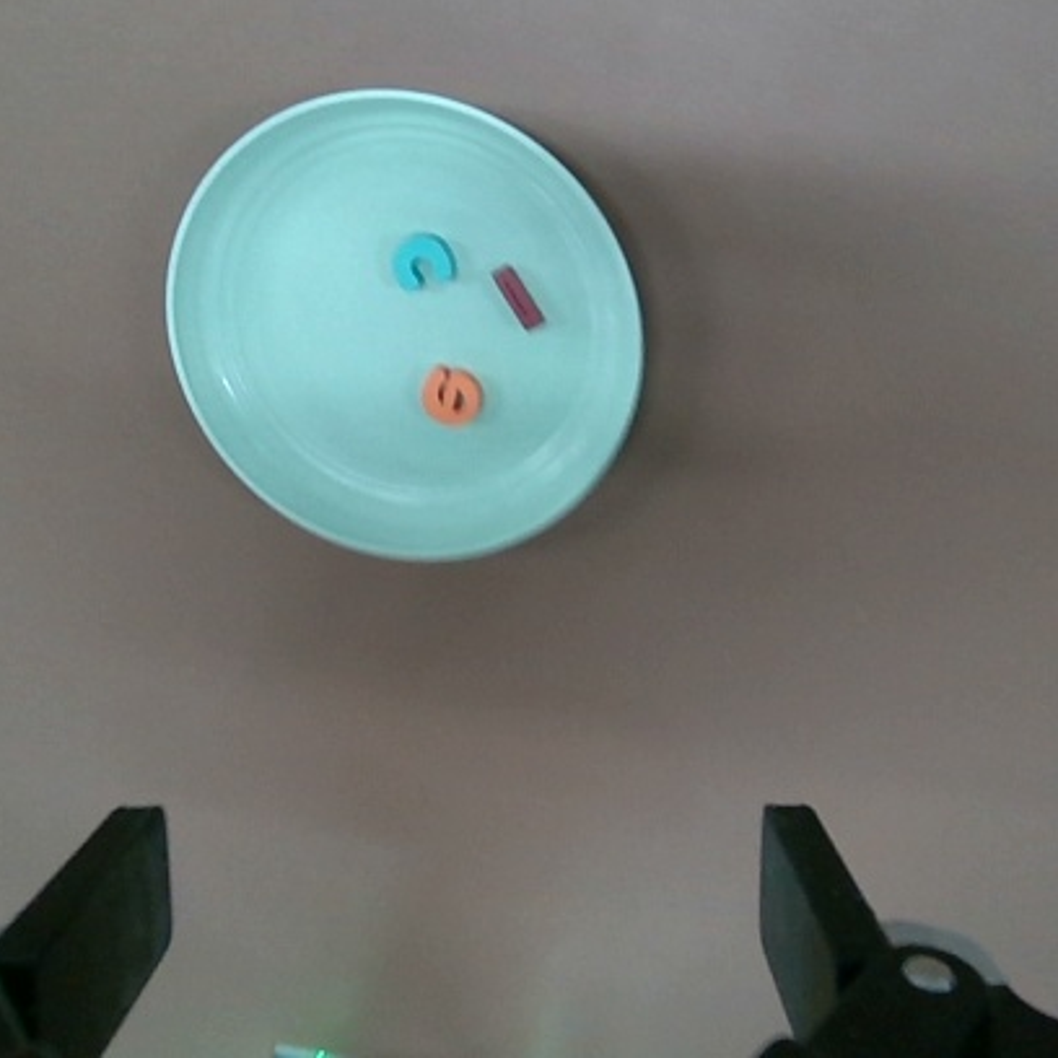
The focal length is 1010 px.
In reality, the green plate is 199 millimetres wide.
